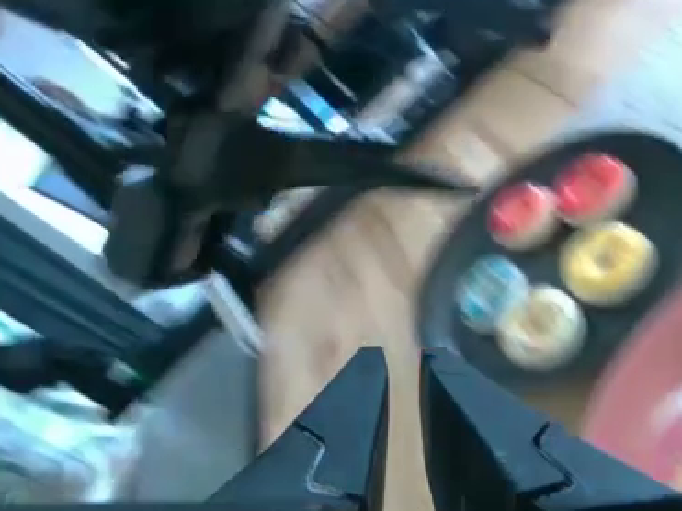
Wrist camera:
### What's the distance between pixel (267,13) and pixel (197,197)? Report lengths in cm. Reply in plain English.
The vector from pixel (267,13) to pixel (197,197) has a length of 5.9 centimetres.

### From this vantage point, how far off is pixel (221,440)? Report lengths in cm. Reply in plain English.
From the viewpoint of this photo, pixel (221,440) is 56.5 centimetres away.

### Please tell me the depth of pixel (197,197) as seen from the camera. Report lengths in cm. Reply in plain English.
In camera coordinates, pixel (197,197) has a depth of 17.6 centimetres.

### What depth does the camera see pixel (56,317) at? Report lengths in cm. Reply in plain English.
From the lens, pixel (56,317) is about 302.2 centimetres away.

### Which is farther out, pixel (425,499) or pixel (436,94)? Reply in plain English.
Of the two, pixel (425,499) and pixel (436,94), the farther is pixel (436,94).

